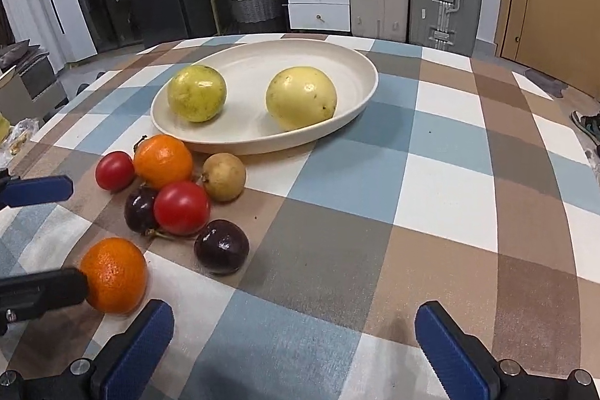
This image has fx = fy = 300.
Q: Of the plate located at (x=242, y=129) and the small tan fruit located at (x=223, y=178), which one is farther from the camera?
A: Comparing the plate located at (x=242, y=129) and the small tan fruit located at (x=223, y=178), the more distant object is the plate.
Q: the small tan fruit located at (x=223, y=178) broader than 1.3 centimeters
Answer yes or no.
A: yes
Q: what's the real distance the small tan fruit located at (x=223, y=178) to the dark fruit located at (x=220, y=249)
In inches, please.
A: The 3D distance between the small tan fruit located at (x=223, y=178) and the dark fruit located at (x=220, y=249) comes to 1.8 inches.
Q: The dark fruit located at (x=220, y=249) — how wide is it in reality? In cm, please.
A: The real-world width of the dark fruit located at (x=220, y=249) is close to 2.6 centimeters.
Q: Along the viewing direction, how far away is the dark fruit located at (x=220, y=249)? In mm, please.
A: The dark fruit located at (x=220, y=249) sits 140 millimeters from the camera.
